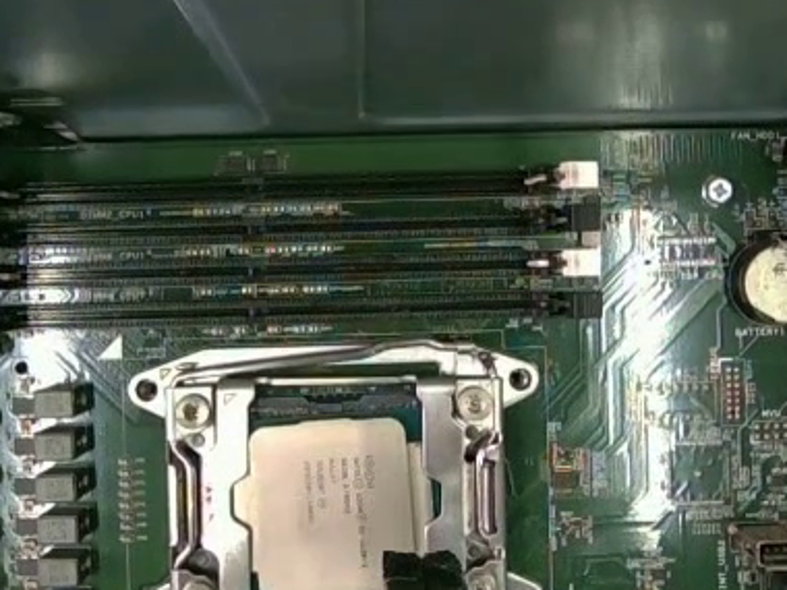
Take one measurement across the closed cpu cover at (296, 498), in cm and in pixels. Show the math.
Real span ≈ 8.2 cm
Opposite edges: (168, 501), (502, 495)
Span in pixels = √((502 − 168)² + (501 − 495)²) = 334 px
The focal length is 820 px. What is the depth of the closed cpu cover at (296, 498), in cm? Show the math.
Depth = focal length × real span ÷ span in pixels = 820 × 8.2 ÷ 334 = 20.1 cm
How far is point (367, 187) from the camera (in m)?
0.206
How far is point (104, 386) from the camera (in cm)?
20.7
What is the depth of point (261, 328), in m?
0.206
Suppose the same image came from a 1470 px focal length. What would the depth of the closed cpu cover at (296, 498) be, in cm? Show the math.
Depth = focal length × real span ÷ span in pixels = 1470 × 8.2 ÷ 334 = 36.1 cm
